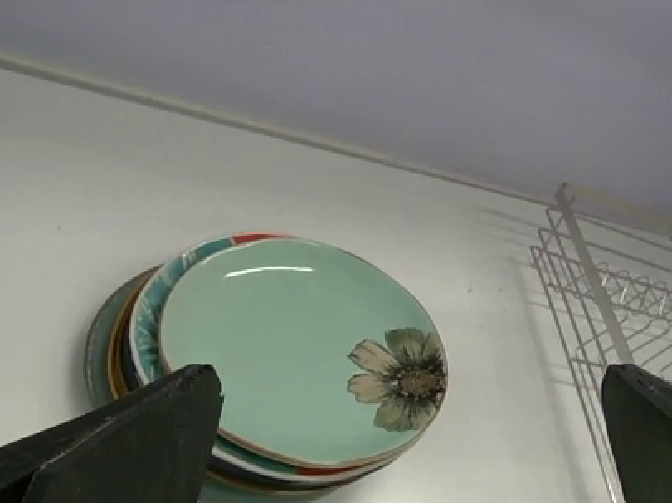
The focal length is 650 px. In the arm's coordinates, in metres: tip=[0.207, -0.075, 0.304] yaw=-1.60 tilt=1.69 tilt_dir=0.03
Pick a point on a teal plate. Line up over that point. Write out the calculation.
Teal plate: pixel (324, 352)
Where the gripper would land: below the picture
Error right in the picture ≈ 0.041 m
Error up in the picture ≈ 0.229 m
Picture right, in the arm's axes = (cos(yaw), sin(yaw)) = (cos(-1.60), sin(-1.60)) = (-0.029, -1.000)
Picture up, in the arm's axes = (-sin(yaw), cos(yaw)) = (1.000, -0.029)
Move = error right × picture right + error up × picture up = 0.041 × (-0.029, -1.000) + 0.229 × (1.000, -0.029) = (0.228, -0.048) m
New position = tip + move = (0.207, -0.075) + (0.228, -0.048) = (0.435, -0.123) m
Distance to move = √(0.228² + (-0.048)²) = 0.233 m
Lined up to begin with (within 0.02 m)? 0.233 ≥ 0.02, so no
